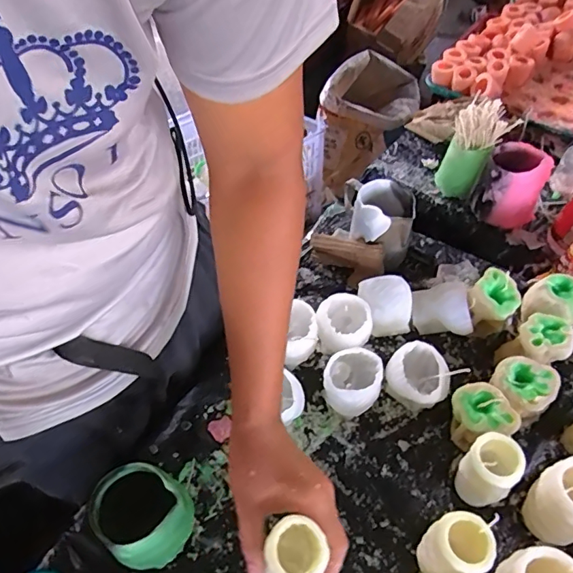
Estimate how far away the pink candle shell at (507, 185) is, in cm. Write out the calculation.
Edges: (530, 144), (491, 225)
Real size ~ 14.6 cm
Size in pixels = sqrt((530 - 491)**2 + (225 - 144)**2) = 90 px
Focal length ~ 480 px
Distance = focal length * real size / size in pixels = 480 * 14.6 / 90 = 77.9 cm
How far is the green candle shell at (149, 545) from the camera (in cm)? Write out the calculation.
Edges: (141, 462), (141, 570)
Real size ~ 11.2 cm
Size in pixels = 570 - 462 = 108 px
Distance = focal length * real size / size in pixels = 480 * 11.2 / 108 = 49.8 cm
